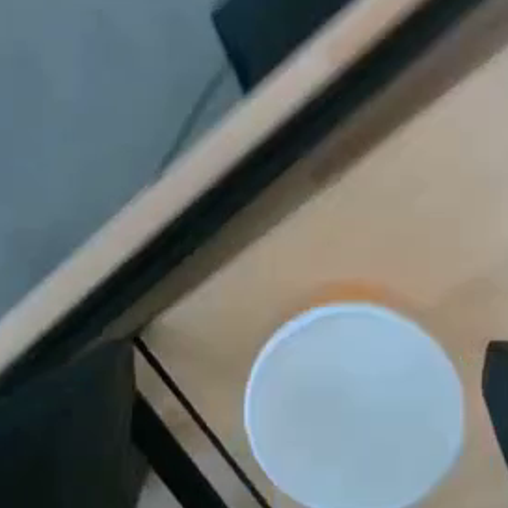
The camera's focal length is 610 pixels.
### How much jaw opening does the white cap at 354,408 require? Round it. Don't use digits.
five centimetres

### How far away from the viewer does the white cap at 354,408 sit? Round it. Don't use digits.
thirteen centimetres

